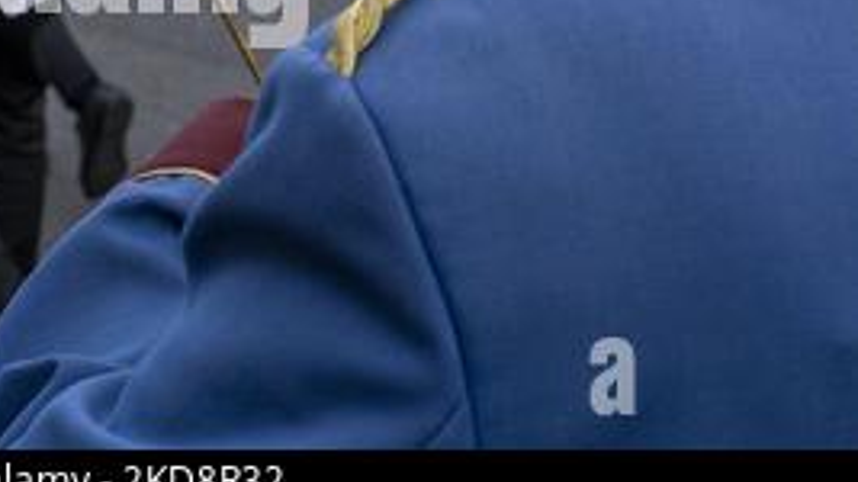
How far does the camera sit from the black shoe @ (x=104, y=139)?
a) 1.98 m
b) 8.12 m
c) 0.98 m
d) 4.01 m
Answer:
d
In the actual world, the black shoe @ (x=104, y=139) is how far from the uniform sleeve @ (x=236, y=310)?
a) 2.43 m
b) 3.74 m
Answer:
a
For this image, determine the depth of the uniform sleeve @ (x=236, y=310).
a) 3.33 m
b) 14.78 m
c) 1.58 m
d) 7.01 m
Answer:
c
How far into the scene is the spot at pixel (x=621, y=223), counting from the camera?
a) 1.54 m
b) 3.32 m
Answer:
a
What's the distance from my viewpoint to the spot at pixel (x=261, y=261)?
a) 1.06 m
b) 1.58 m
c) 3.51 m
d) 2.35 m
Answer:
b
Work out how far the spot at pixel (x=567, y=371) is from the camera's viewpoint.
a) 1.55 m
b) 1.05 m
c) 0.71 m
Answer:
a
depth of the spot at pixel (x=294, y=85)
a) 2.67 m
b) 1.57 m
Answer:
b
